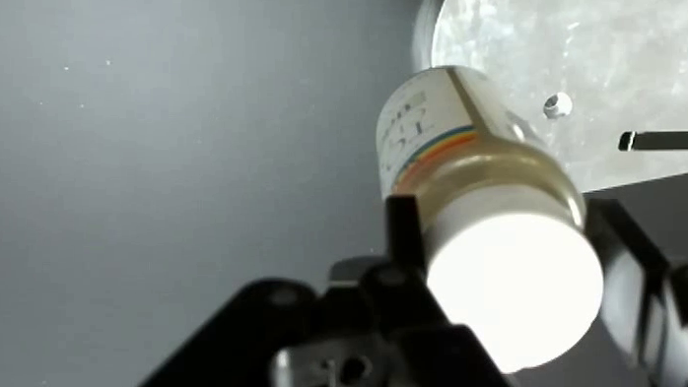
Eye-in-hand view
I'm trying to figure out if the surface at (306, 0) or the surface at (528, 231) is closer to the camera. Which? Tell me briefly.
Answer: The surface at (528, 231) is closer.
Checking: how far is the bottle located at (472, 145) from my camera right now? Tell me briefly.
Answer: Somewhere near 0.17 m.
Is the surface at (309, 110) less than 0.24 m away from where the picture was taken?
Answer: No.
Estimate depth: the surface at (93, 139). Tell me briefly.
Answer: About 0.38 m.
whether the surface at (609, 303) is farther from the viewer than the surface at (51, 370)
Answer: No.
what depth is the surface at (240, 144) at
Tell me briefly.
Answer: 0.39 m, roughly.
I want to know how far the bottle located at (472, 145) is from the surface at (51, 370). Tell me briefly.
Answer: About 0.37 m apart.
